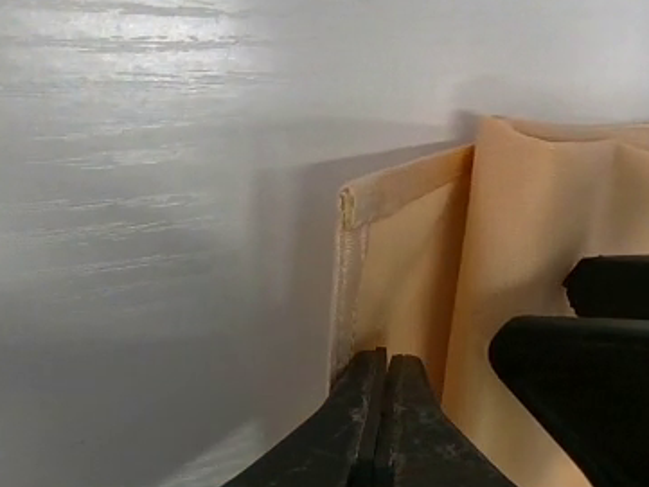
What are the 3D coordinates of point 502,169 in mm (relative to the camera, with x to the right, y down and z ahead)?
(39, -16, 153)

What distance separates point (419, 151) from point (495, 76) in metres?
0.03

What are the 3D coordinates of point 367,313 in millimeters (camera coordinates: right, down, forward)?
(9, 15, 148)

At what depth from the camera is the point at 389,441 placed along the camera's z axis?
0.09m

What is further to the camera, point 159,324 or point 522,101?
point 522,101

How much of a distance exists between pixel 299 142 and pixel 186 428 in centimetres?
5.9

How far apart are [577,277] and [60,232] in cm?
11.4

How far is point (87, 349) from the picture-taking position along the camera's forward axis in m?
0.12

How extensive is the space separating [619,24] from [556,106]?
0.102ft

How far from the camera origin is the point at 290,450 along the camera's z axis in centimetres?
9.1

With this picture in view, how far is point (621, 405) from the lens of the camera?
11.7cm

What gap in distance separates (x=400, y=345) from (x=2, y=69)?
0.09 metres

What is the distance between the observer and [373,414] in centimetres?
10.4

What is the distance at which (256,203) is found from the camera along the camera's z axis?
136 mm

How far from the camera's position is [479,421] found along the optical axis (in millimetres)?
157

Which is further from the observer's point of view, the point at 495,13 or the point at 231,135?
the point at 495,13

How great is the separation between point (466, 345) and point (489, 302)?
11 mm

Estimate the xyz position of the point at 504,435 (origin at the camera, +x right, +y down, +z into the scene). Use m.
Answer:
(0.043, 0.046, 0.162)

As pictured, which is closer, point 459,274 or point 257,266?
point 257,266

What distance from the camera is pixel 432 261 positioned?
155 millimetres

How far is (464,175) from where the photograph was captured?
0.517 ft
